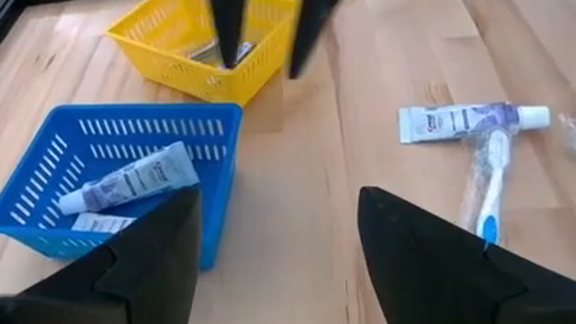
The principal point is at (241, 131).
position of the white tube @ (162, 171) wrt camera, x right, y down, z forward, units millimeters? -58, 30, 340
